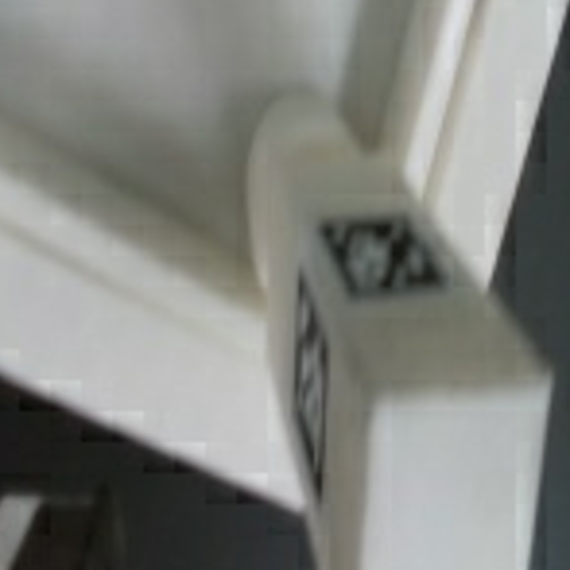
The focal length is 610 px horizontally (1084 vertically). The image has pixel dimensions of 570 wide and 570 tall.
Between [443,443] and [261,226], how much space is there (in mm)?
76

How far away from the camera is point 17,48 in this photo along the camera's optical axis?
165 millimetres

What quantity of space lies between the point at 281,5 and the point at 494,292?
0.292 ft

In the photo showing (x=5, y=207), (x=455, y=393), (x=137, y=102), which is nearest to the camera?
(x=455, y=393)

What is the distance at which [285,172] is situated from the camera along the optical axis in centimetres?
13.7

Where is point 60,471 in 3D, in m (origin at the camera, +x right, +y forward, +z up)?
(-0.067, 0.192, -0.031)

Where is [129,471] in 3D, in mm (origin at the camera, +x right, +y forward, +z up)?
(-47, 195, -32)

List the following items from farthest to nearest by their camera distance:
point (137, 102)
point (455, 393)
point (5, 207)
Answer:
point (137, 102)
point (5, 207)
point (455, 393)

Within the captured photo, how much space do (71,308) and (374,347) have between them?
87mm

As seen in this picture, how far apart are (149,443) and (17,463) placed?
0.04 m

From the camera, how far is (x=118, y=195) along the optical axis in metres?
0.17

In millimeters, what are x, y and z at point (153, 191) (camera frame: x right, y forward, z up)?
(-37, 176, 15)

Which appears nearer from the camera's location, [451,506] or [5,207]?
[451,506]

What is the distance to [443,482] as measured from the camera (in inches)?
3.66

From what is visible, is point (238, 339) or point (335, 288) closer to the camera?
point (335, 288)

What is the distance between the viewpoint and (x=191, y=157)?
176 mm

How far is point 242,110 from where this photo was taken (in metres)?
0.17

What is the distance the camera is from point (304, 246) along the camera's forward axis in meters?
0.12

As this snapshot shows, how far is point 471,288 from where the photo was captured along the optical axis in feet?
0.35

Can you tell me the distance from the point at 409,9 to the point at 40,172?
103mm

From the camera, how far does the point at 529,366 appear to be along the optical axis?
94 millimetres

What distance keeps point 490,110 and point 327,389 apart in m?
0.08
